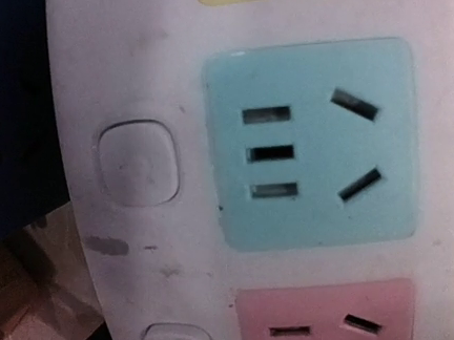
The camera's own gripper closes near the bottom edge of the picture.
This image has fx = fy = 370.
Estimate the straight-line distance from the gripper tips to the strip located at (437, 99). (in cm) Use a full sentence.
From the end effector fingertips to the strip located at (437, 99) it is 7.4 cm.
